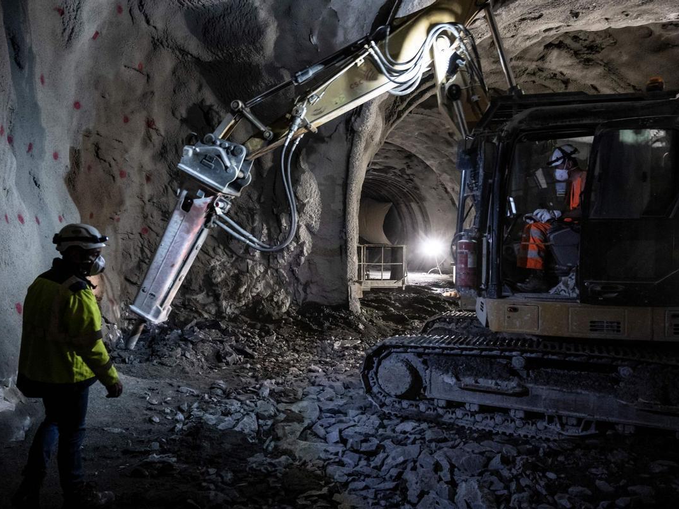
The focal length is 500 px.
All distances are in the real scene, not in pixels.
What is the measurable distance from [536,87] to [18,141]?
373 inches

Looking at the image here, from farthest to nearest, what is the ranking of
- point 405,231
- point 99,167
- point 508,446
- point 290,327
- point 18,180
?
point 405,231, point 290,327, point 99,167, point 18,180, point 508,446

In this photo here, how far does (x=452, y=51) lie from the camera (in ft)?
17.1

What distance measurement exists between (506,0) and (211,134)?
478 cm

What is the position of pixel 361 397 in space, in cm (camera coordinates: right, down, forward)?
(21, 136, 476)

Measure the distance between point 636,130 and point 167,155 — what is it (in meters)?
5.69

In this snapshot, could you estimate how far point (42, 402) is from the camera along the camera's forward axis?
12.5 feet

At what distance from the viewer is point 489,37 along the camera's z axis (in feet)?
26.7

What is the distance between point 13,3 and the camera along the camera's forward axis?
433 centimetres

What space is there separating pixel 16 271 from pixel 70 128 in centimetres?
219

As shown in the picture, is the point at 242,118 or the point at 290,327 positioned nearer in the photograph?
the point at 242,118

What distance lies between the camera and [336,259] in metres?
7.99

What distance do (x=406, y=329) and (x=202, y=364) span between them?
3598 mm

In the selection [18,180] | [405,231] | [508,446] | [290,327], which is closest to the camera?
[508,446]

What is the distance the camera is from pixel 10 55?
4.36 meters

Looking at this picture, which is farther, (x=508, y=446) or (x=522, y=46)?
(x=522, y=46)

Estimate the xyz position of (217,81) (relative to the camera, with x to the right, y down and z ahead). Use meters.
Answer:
(-1.76, -2.50, 7.15)

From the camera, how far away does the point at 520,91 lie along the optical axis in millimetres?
4845

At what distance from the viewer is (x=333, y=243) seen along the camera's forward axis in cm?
801

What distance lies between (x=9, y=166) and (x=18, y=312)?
1.27 metres

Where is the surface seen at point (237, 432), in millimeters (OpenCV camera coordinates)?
(-800, 1395, 3889)

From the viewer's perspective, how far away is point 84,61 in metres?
5.57
